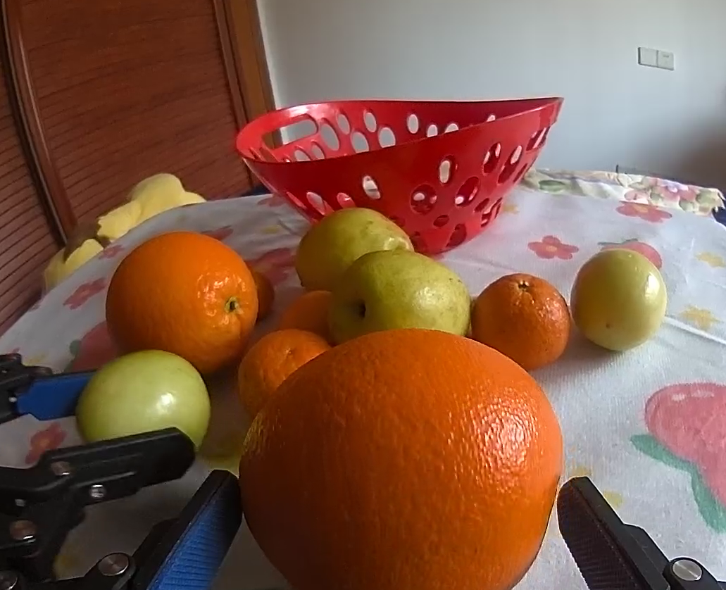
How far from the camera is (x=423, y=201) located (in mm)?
248

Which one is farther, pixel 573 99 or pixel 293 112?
pixel 573 99

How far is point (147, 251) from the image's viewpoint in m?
0.19

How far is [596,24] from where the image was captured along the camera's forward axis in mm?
1430

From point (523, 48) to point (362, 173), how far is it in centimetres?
190.9

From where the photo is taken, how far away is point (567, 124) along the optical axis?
1.75m

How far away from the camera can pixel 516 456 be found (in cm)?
7.6

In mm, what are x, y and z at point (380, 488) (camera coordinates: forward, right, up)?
(71, 3, -34)

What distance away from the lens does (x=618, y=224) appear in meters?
0.31

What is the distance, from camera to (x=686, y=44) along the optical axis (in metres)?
1.27

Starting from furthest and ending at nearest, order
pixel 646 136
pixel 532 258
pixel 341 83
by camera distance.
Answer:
pixel 341 83
pixel 646 136
pixel 532 258

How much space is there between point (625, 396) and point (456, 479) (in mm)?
133

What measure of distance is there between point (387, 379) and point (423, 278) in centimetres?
9.0

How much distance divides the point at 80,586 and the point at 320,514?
51mm

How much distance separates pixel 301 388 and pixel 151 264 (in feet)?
0.43

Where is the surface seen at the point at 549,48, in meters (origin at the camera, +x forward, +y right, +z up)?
(1.588, 0.790, 1.136)

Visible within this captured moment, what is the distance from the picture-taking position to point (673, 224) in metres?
0.30

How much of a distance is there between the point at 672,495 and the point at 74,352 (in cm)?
37.4

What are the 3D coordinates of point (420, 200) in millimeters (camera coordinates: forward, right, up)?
(248, 32, 56)

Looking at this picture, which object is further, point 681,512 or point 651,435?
point 651,435

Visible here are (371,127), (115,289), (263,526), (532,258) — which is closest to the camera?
(263,526)

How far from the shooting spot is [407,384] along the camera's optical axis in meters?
0.08

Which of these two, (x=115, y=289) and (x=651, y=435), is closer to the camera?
(x=651, y=435)
